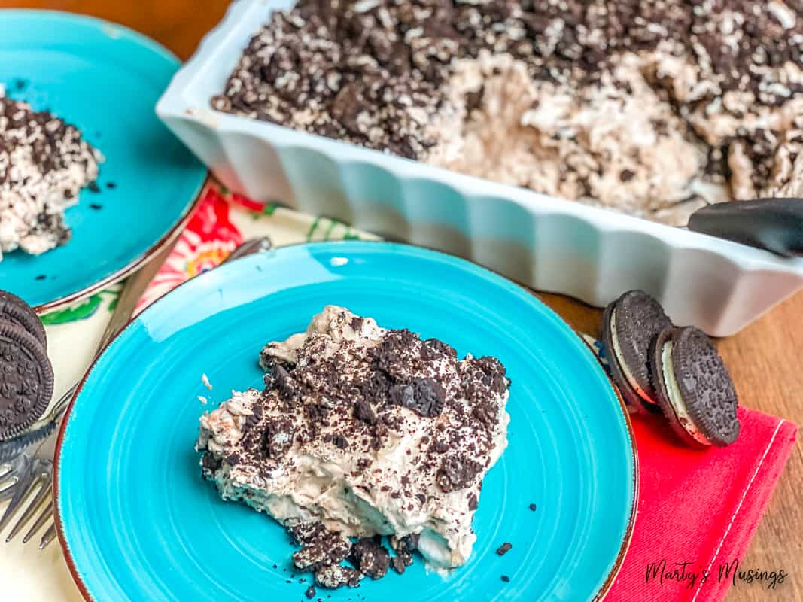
Operator: How wide must the gripper open to fit around the stack of oreo cookies at pixel (669, 371) in inches?
Robot: 1.4 inches.
Operator: Could you estimate how far the oreo cookie at pixel (695, 387) is from the camera in inches?
Robot: 17.0 inches.
Operator: In this picture, how far from the camera is the stack of oreo cookies at pixel (669, 371) in inches?
Robot: 17.1 inches.
Operator: What is the longest measurement of the stack of oreo cookies at pixel (669, 371) in inches?
Robot: 2.5 inches.
Operator: How long is the oreo cookie at pixel (695, 387), as best you can tell in inches?
Robot: 1.7 inches.
